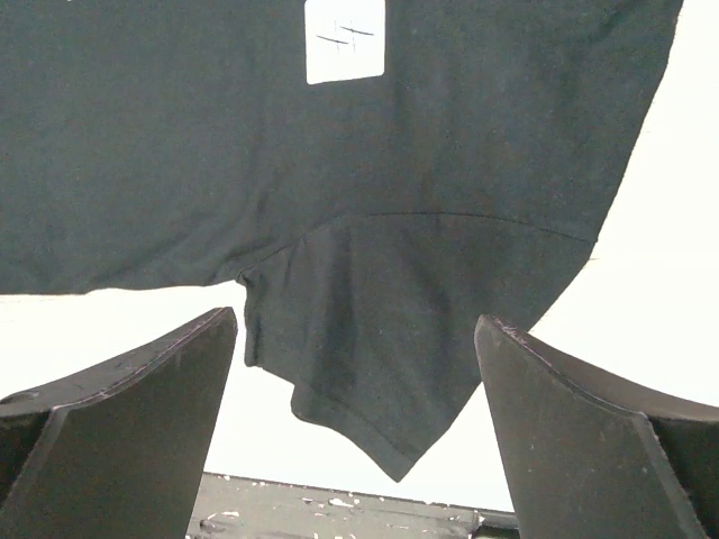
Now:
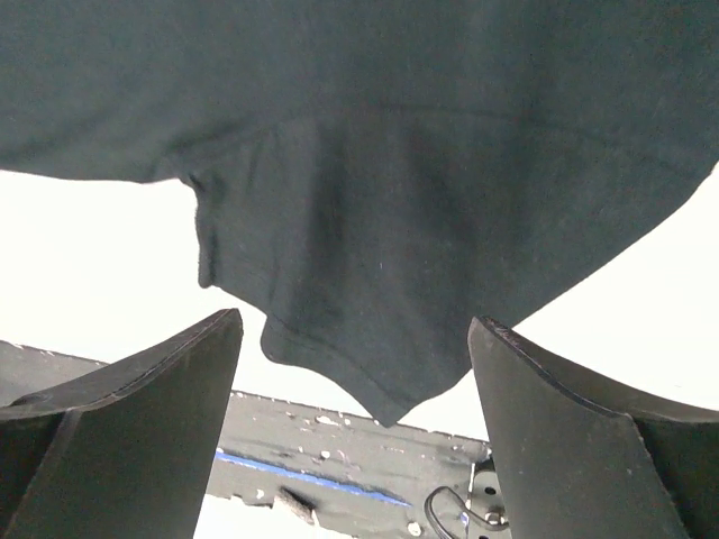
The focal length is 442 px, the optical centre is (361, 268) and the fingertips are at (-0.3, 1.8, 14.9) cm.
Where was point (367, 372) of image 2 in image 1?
[376, 428]
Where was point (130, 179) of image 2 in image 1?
[195, 284]
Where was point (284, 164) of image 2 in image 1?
[311, 261]
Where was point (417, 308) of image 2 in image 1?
[411, 364]
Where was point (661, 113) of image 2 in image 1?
[555, 202]
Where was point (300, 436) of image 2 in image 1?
[315, 522]
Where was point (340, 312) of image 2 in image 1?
[353, 374]
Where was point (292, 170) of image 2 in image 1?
[316, 265]
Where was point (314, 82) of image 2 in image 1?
[329, 203]
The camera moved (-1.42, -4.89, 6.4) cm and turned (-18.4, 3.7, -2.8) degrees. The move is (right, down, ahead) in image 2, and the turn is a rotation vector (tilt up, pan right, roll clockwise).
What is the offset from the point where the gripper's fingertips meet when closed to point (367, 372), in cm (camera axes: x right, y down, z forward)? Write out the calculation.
Match in image 1: (376, 428)
Lens distortion: small
With the camera's turn undone = (376, 428) rotated by (18.4, -3.7, 2.8) degrees = (343, 279)
Disparity in y = 279 - 372 = -93 px
Pixels from centre = 279 - 268 = 11 px
Depth = (focal length · move down - pixels from centre · move ahead) / disparity = (442 · (-4.89) - 11 · 6.4) / (-93) = (-2161.38 - 70.4) / (-93) = -2231.78 / (-93) = 24.0 cm
Right of the camera = (x - centre x) · depth / focal length = (367 - 361) · 24.0 / 442 = 0.3 cm
Down from the camera = (y - centre y) · depth / focal length = (372 - 268) · 24.0 / 442 = 5.6 cm
Offset = (right, down, depth) - fingertips = (0.3, 5.6, 24.0) - (-0.3, 1.8, 14.9) = (0.6, 3.8, 9.1) cm
Between the fingers? no
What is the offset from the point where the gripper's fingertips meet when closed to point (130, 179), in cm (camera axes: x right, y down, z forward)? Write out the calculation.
Match in image 1: (195, 284)
Lens distortion: small
With the camera's turn undone = (195, 284) rotated by (18.4, -3.7, 2.8) degrees = (156, 127)
Disparity in y = 127 - 179 = -52 px
Pixels from centre = 127 - 268 = -141 px
Depth = (focal length · move down - pixels from centre · move ahead) / disparity = (442 · (-4.89) - (-141) · 6.4) / (-52) = (-2161.38 - (-902.4)) / (-52) = -1258.98 / (-52) = 24.2 cm
Right of the camera ≈ -12.8 cm
Down from the camera ≈ -5.0 cm
Offset = (right, down, depth) - fingertips = (-12.8, -5.0, 24.2) - (-0.3, 1.8, 14.9) = (-12.5, -6.8, 9.3) cm
Between the fingers? no
